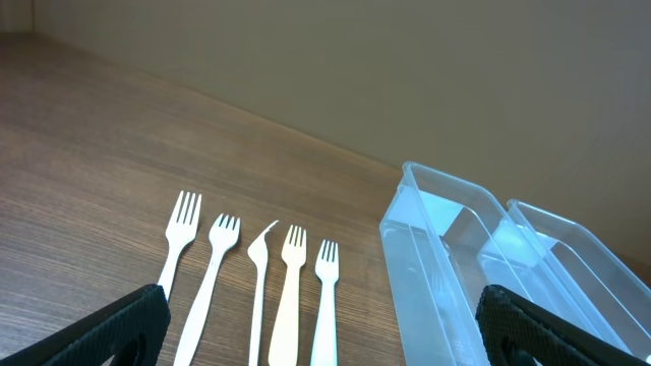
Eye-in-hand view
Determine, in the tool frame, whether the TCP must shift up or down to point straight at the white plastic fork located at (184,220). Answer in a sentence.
For pointing at the white plastic fork located at (184,220), the required vertical shift in the gripper frame is down.

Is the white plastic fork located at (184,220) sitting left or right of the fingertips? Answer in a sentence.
For the white plastic fork located at (184,220), it's left.

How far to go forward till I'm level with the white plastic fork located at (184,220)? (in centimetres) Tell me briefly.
21.2 cm along the approach axis.

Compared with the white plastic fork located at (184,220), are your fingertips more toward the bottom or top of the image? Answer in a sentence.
The fingertips are nearer the bottom of the image than the white plastic fork located at (184,220).

